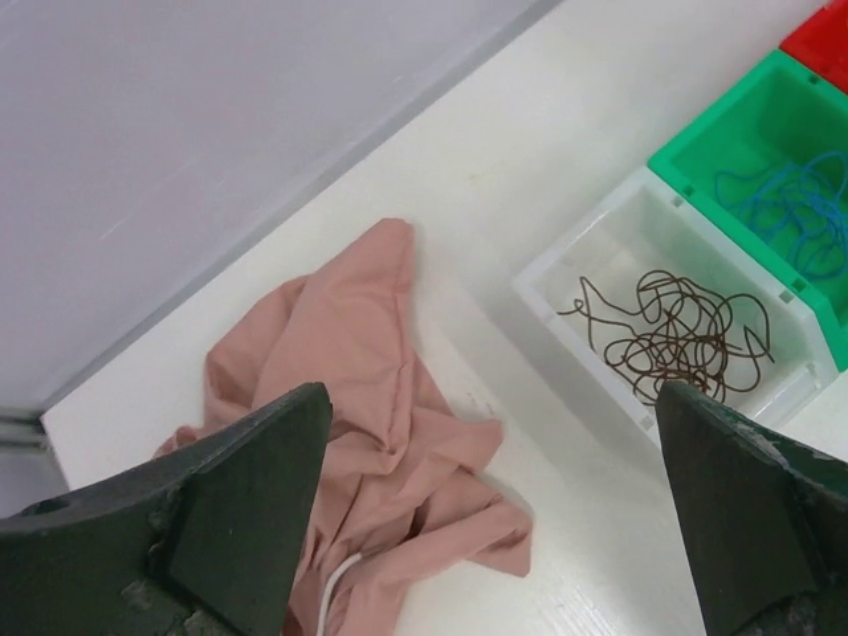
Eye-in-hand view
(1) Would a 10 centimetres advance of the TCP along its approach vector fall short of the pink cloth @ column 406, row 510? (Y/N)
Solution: N.
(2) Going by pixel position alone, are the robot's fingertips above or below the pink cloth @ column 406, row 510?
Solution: Above.
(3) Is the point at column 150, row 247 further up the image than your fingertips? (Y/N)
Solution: Y.
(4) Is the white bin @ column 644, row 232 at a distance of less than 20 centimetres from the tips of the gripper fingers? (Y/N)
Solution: N.
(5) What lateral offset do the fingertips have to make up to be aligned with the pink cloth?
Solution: Left by 6.2 centimetres.
